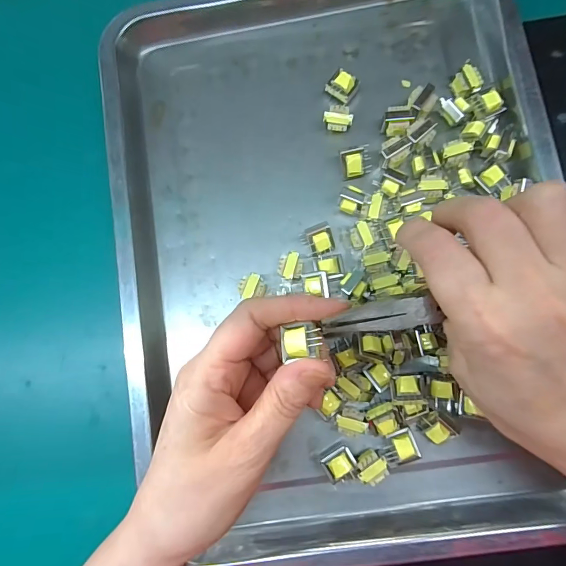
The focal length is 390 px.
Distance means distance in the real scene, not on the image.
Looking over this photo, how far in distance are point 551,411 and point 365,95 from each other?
9.19 inches

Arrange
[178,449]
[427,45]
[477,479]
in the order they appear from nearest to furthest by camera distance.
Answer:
[178,449] < [477,479] < [427,45]

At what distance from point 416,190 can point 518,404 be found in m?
0.15

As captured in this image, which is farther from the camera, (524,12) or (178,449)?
(524,12)

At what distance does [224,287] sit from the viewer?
10.79 inches

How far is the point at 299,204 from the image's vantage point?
0.28 metres

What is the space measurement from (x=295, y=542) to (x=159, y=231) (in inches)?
8.78

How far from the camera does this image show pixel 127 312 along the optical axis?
0.835ft

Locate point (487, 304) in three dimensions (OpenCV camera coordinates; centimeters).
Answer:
(8.1, 0.9, 15.5)

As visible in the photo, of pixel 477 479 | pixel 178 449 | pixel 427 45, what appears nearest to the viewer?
pixel 178 449

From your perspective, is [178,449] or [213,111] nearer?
[178,449]

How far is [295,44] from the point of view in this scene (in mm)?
293

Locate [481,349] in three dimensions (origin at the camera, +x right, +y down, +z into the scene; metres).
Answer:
(0.080, 0.027, 0.158)

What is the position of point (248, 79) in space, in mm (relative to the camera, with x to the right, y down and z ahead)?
(-25, -152, 293)

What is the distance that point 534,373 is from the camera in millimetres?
154

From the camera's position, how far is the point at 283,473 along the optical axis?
0.25 meters

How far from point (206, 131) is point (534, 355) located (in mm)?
250

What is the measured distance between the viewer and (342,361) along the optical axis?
24.7 cm

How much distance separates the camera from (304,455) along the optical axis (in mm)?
254

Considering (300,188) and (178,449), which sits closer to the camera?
(178,449)

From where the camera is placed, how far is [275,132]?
0.29 metres

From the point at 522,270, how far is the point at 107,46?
0.30 meters

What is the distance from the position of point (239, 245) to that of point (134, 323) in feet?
0.29
